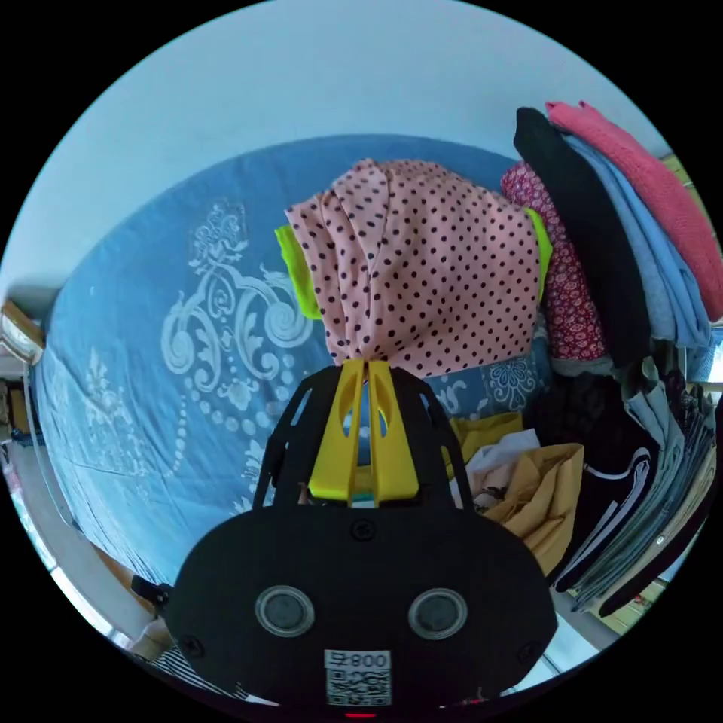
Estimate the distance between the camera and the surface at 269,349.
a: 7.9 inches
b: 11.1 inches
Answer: b
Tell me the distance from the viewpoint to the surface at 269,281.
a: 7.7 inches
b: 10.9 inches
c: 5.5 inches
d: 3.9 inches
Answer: b
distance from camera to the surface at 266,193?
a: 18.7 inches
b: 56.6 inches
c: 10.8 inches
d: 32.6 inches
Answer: c
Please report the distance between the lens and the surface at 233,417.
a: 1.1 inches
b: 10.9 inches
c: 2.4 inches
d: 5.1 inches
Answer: b
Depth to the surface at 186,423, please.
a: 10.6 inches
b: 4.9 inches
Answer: a
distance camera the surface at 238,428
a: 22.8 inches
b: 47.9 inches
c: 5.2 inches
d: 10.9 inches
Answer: d
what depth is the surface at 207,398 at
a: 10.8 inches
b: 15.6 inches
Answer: a
